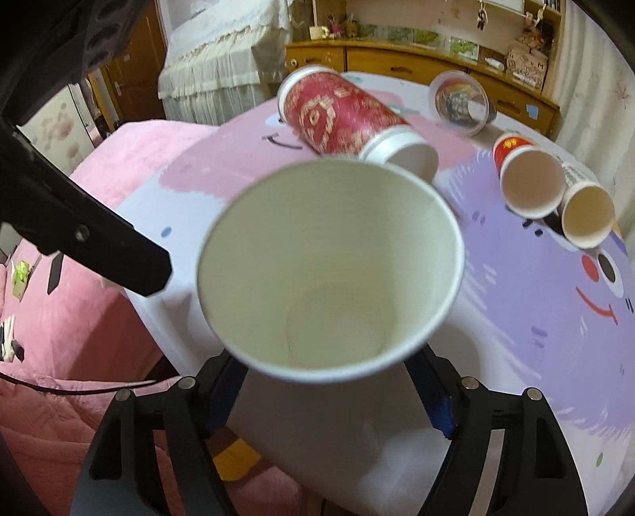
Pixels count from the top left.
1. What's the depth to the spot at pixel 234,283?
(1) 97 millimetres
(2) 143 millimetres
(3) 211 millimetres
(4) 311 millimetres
(1)
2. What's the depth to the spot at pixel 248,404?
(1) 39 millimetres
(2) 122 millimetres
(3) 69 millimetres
(2)
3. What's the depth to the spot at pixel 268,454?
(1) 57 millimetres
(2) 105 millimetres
(2)
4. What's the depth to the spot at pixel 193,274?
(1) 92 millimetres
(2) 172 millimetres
(2)
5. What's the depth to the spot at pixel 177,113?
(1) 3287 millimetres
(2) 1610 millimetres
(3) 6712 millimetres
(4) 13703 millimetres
(2)
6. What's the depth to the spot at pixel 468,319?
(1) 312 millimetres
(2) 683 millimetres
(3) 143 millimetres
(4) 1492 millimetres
(3)
